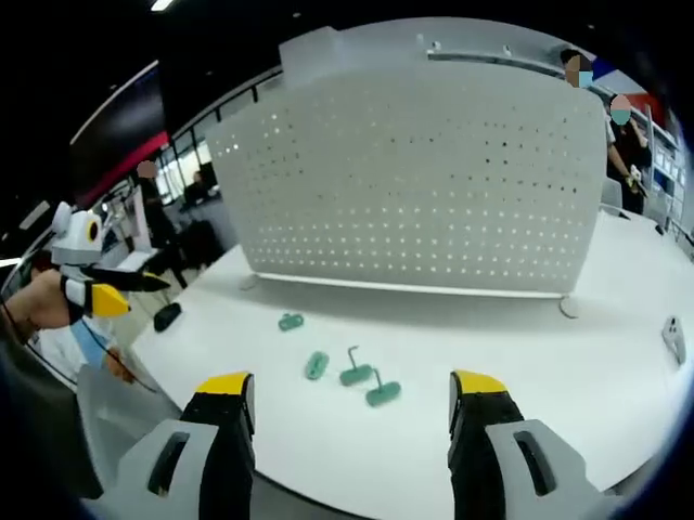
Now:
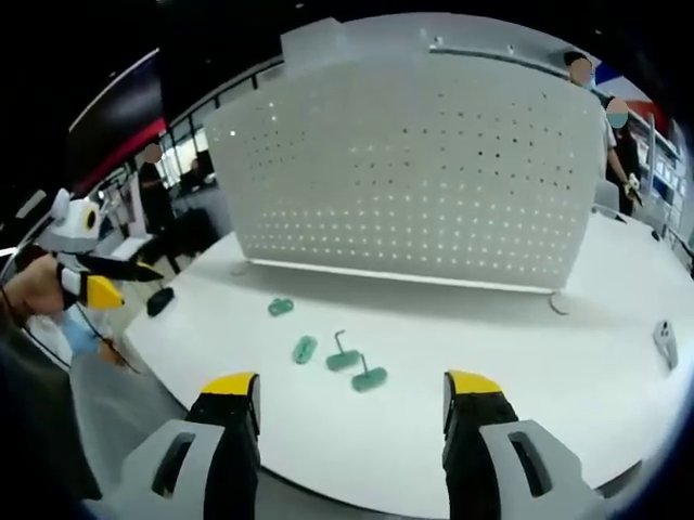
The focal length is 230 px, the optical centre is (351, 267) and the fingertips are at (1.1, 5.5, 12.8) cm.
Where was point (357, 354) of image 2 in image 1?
[370, 368]
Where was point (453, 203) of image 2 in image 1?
[460, 211]
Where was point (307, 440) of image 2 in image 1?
[320, 455]
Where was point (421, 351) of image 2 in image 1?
[434, 363]
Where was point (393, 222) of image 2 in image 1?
[401, 233]
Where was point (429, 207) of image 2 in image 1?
[437, 217]
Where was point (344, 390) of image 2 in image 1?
[357, 406]
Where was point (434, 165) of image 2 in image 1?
[438, 174]
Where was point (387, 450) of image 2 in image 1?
[401, 463]
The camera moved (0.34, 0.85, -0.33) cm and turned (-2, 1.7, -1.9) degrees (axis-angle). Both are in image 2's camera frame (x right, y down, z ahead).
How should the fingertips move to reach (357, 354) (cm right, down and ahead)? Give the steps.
Same point in image 1: (370, 368)
Lens distortion: small
With the camera's turn undone = (370, 368) rotated by (2, -1.7, 1.9) degrees = (360, 359)
Shift in y = 359 - 354 = 5 px, too small to triangulate
Estimated depth ≈ 29.3 cm
Right of the camera ≈ 0.8 cm
Down from the camera ≈ 11.6 cm
Offset = (right, down, depth) - fingertips = (0.8, 11.6, 29.3) - (1.1, 5.5, 12.8) = (-0.3, 6.1, 16.5) cm
Would closing now pinch that exact spot? no
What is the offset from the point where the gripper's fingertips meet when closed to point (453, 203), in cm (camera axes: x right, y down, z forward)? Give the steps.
Same point in image 1: (460, 211)
Lens distortion: small
With the camera's turn undone = (460, 211) rotated by (2, -1.7, 1.9) degrees = (455, 207)
Shift in y = 207 - 203 = 4 px, too small to triangulate
Estimated depth ≈ 30.3 cm
Right of the camera ≈ 15.0 cm
Down from the camera ≈ -9.5 cm
Offset = (right, down, depth) - fingertips = (15.0, -9.5, 30.3) - (1.1, 5.5, 12.8) = (13.9, -15.0, 17.5) cm
Would closing now pinch that exact spot? no
